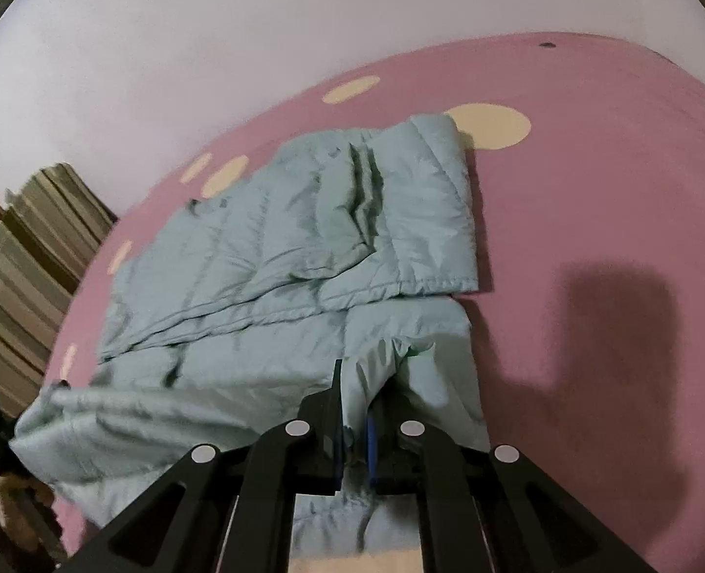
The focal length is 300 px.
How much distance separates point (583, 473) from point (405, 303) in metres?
0.134

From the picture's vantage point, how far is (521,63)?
0.321 metres

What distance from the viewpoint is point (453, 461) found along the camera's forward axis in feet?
0.199

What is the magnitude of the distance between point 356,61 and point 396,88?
257 millimetres

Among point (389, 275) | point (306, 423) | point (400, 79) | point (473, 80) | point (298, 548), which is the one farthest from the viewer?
point (400, 79)

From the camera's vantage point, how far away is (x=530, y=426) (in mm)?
118

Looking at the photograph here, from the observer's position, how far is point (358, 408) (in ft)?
0.296

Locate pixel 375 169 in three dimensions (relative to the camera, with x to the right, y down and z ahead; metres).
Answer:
(0.019, -0.102, 0.251)

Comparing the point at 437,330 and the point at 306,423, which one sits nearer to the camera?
the point at 306,423

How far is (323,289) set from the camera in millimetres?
196

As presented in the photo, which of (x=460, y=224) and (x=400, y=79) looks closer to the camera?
(x=460, y=224)

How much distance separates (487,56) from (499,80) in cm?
13.1

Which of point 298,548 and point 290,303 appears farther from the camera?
point 290,303

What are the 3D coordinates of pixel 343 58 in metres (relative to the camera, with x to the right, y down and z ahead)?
(-0.023, -0.513, 0.547)

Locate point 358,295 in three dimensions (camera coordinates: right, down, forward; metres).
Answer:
(0.004, 0.005, 0.182)

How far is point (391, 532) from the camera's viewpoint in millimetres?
106

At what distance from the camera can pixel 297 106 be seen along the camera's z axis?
55.0 centimetres

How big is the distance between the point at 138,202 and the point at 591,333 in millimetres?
1287

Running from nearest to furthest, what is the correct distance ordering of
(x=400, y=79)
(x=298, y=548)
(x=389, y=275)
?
(x=298, y=548) < (x=389, y=275) < (x=400, y=79)

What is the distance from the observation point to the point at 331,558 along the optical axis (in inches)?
4.24

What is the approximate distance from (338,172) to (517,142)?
0.553 ft

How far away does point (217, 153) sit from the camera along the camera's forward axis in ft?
2.110

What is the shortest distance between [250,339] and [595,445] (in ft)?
0.724
